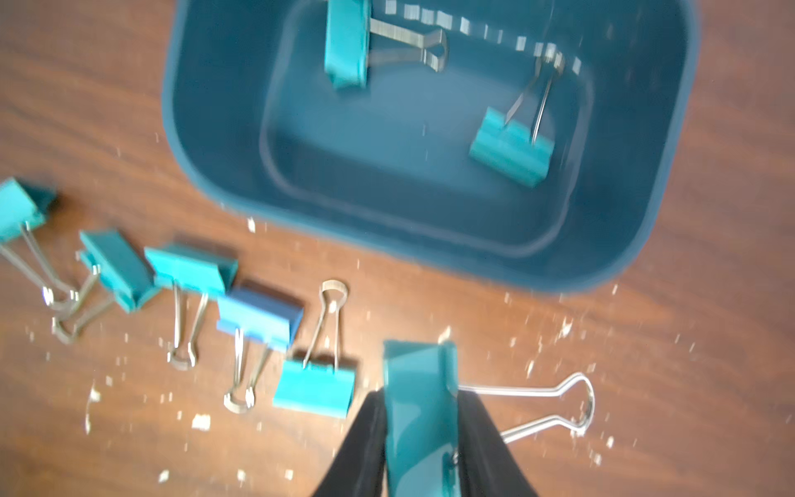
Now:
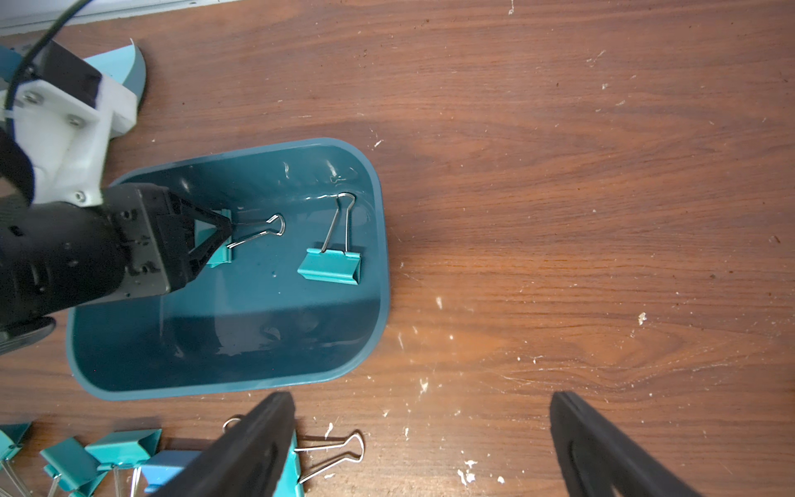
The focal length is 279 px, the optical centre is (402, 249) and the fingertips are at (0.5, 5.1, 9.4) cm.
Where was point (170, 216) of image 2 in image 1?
out of view
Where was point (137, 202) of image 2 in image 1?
out of view
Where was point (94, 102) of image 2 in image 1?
out of view
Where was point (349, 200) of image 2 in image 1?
[555, 70]
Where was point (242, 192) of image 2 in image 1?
out of view
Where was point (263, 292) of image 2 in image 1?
[402, 147]
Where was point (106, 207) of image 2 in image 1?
out of view
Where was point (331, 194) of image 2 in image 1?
[535, 49]
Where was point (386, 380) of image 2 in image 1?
[524, 309]
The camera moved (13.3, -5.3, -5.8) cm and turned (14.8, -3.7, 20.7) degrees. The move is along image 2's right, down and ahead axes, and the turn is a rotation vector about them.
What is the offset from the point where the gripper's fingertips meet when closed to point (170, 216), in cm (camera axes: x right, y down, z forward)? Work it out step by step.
In image 1: out of view, so can't triangulate
Depth ~ 19.0 cm
Right of the camera ~ -15.9 cm
Down from the camera ~ -2.1 cm
From the fingertips = (right, down, depth) - fingertips = (-15.9, -2.1, 19.0) - (0.5, 5.1, 9.4) = (-16.4, -7.2, 9.6) cm
Would closing now pinch that exact spot? no
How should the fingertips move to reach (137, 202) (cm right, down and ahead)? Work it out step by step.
In image 1: out of view, so can't triangulate
Depth ~ 17.3 cm
Right of the camera ~ -16.5 cm
Down from the camera ~ -2.7 cm
From the fingertips = (right, down, depth) - fingertips = (-16.5, -2.7, 17.3) - (0.5, 5.1, 9.4) = (-17.0, -7.8, 7.9) cm
Would closing now pinch that exact spot? no
